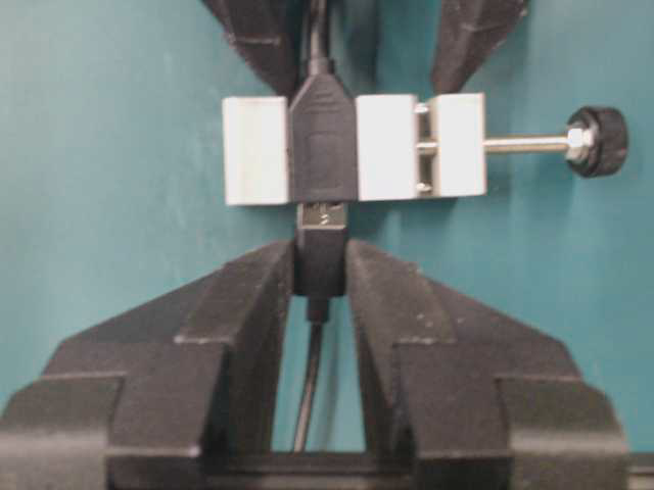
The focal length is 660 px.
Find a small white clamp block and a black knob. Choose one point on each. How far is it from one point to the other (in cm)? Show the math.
Small white clamp block: pixel (255, 121), depth ≈ 14.4 cm
Black knob: pixel (607, 152), depth ≈ 16.1 cm
Gap in the image plane ≈ 8.4 cm
Depth gap = 16.1 − 14.4 = 1.7 cm
Straight-line distance = √(gap in the image plane² + depth gap²) = √(8.4² + 1.7²) = 8.6 cm
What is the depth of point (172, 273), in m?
0.17
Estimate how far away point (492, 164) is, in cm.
18.1
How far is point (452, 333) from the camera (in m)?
0.09
